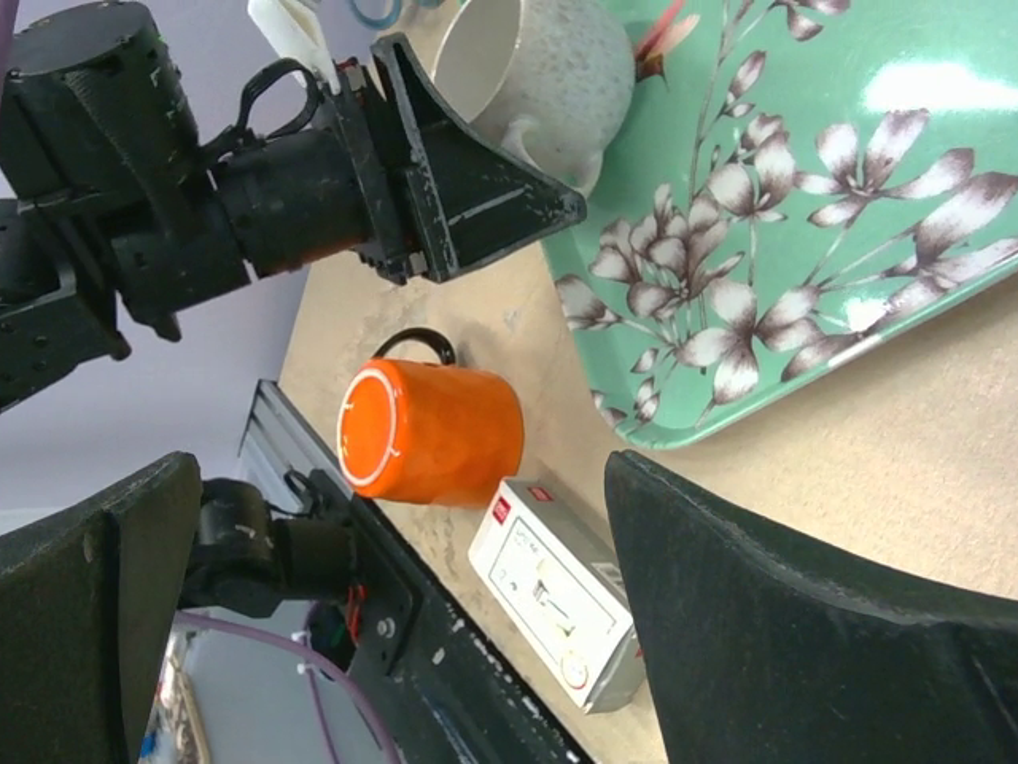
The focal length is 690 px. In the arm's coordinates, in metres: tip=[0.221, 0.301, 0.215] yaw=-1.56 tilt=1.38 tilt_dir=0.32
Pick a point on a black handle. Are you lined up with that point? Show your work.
Black handle: pixel (422, 335)
Going straight down, the gripper lands at: (869, 524)
Gap right in the picture ≈ -0.236 m
Gap up in the picture ≈ 0.151 m
Picture right, in the arm's axes = (cos(yaw), sin(yaw)) = (cos(-1.56), sin(-1.56)) = (0.011, -1.000)
Picture up, in the arm's axes = (-sin(yaw), cos(yaw)) = (1.000, 0.011)
Move = gap right × picture right + gap up × picture up = -0.236 × (0.011, -1.000) + 0.151 × (1.000, 0.011) = (0.148, 0.238) m
Target = tip + move = (0.221, 0.301) + (0.148, 0.238) = (0.369, 0.539) m
Length of the move = √(0.148² + 0.238²) = 0.280 m
Lined up (within 0.02 m)? 0.280 ≥ 0.02, so no
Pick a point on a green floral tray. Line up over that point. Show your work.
Green floral tray: pixel (834, 187)
Going straight down, the gripper lands at: (869, 524)
Gap right in the picture ≈ 0.017 m (as if seen from straight overhead; perspective puts the point's pixel left of the landing spot)
Gap up in the picture ≈ 0.132 m
Picture right, in the arm's axes = (cos(yaw), sin(yaw)) = (cos(-1.56), sin(-1.56)) = (0.011, -1.000)
Picture up, in the arm's axes = (-sin(yaw), cos(yaw)) = (1.000, 0.011)
Move = gap right × picture right + gap up × picture up = 0.017 × (0.011, -1.000) + 0.132 × (1.000, 0.011) = (0.132, -0.016) m
Target = tip + move = (0.221, 0.301) + (0.132, -0.016) = (0.353, 0.285) m
Length of the move = √(0.132² + (-0.016)²) = 0.133 m
Already lined up (within 0.02 m)? 0.133 ≥ 0.02, so no
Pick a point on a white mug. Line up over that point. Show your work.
White mug: pixel (533, 64)
Going straight down, the gripper lands at: (869, 524)
Gap right in the picture ≈ -0.063 m
Gap up in the picture ≈ 0.215 m
Picture right, in the arm's axes = (cos(yaw), sin(yaw)) = (cos(-1.56), sin(-1.56)) = (0.011, -1.000)
Picture up, in the arm's axes = (-sin(yaw), cos(yaw)) = (1.000, 0.011)
Move = gap right × picture right + gap up × picture up = -0.063 × (0.011, -1.000) + 0.215 × (1.000, 0.011) = (0.214, 0.065) m
Target = tip + move = (0.221, 0.301) + (0.214, 0.065) = (0.435, 0.366) m
Length of the move = √(0.214² + 0.065²) = 0.224 m
Already lined up (within 0.02 m)? 0.224 ≥ 0.02, so no
